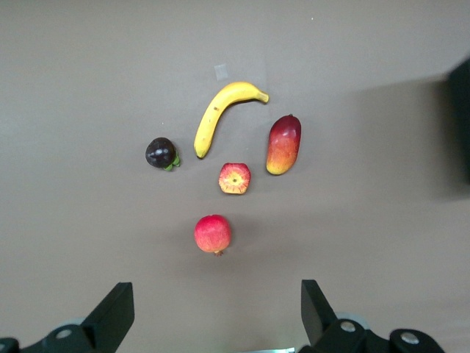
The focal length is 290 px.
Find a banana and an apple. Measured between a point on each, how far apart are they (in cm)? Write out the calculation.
Banana: at (214, 114), depth ≈ 56.6 cm
Apple: at (235, 179), depth ≈ 56.3 cm
Difference in the image plane ≈ 13.7 cm
Depth difference = 56.6 - 56.3 = 0.3 cm
Total distance = √(difference in the image plane² + depth difference²) = √(13.7² + 0.3²) = 13.7 cm
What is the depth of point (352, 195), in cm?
62.2
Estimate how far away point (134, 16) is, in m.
0.579
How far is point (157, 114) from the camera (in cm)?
60.4
